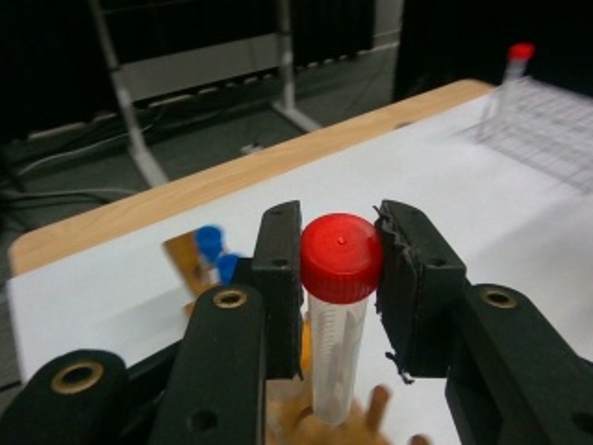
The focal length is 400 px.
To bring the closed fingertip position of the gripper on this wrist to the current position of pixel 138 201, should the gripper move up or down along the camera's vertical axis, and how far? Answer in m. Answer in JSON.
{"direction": "up", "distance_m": 0.034}

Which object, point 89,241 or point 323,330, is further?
point 89,241

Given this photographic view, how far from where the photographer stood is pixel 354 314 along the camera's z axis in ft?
0.315

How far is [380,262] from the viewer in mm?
90

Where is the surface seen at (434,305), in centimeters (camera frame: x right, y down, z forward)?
(2.5, 1.5, 7.4)

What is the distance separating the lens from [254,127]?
195.9 centimetres

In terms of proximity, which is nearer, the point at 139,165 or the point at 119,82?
the point at 119,82

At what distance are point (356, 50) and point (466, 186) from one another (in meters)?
2.415

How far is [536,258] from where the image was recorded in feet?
1.232

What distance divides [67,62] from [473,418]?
86.25 inches

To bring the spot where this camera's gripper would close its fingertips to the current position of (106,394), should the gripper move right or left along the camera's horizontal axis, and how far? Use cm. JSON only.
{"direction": "left", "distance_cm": 3.7}

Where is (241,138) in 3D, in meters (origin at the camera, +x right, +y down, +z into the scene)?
(-0.253, -0.392, 1.875)

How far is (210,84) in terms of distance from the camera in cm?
223.6

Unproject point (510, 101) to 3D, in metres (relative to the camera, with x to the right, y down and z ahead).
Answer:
(0.267, -0.151, 0.496)

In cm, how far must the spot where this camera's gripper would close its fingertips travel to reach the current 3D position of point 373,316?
23.5

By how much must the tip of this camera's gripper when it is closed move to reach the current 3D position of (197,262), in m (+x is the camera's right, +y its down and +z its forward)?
(-0.077, 0.019, 0.156)

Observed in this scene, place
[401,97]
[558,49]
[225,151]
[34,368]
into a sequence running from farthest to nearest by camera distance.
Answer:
[225,151]
[401,97]
[558,49]
[34,368]

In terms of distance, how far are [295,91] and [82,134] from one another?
112.3 centimetres

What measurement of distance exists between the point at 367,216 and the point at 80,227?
0.328 meters

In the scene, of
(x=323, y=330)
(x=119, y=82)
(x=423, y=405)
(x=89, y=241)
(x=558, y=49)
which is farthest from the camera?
(x=119, y=82)

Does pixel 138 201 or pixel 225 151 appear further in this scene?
pixel 225 151

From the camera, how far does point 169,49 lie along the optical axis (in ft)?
5.658

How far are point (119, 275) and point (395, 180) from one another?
321 mm

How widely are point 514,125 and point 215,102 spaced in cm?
189.7

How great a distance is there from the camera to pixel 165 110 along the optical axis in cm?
210.3

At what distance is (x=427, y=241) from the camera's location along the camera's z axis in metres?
0.080

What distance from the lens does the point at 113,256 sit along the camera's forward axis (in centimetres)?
39.9
